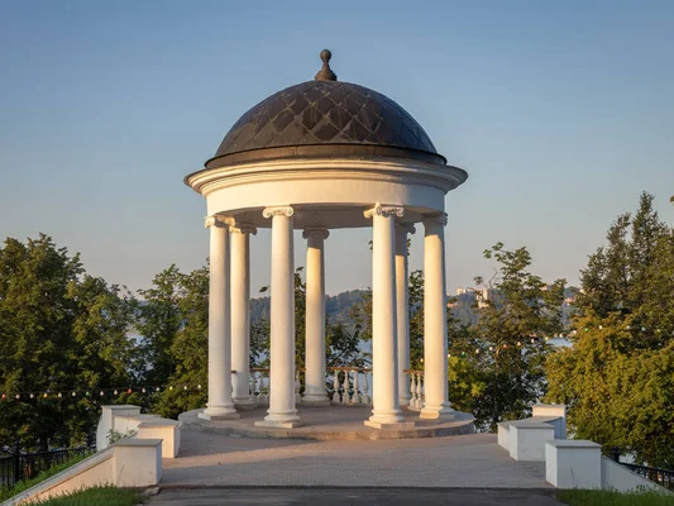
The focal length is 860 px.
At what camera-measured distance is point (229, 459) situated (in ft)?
65.9

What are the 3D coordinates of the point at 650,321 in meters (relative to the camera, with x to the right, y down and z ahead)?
(18.00, 3.95, 49.49)

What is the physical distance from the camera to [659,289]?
54.0 meters

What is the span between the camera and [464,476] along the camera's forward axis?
704 inches

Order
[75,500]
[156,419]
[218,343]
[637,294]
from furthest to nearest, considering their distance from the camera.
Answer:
[637,294] > [218,343] > [156,419] > [75,500]

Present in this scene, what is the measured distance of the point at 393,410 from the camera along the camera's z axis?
76.8 ft

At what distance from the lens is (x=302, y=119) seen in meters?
24.3

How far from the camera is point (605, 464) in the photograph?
17.8 meters

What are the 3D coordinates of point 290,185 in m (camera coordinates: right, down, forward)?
(-1.28, -1.86, 23.67)

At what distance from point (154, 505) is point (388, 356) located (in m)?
9.46

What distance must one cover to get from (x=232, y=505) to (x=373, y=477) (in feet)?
12.0

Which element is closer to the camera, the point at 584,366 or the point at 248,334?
the point at 248,334

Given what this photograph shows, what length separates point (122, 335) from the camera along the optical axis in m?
45.1

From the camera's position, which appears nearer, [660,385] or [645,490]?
[645,490]

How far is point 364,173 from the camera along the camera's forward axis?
23530 mm

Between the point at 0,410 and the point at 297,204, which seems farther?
the point at 0,410

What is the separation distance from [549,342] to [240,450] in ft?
92.4

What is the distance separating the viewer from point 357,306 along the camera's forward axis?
4850 centimetres

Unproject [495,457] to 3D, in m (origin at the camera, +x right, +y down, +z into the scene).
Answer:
(3.73, 4.82, 20.35)

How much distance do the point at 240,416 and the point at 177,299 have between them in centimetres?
2195

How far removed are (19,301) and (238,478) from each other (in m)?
30.7

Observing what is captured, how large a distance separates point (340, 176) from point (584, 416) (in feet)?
64.5

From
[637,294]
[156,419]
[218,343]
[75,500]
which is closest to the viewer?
[75,500]
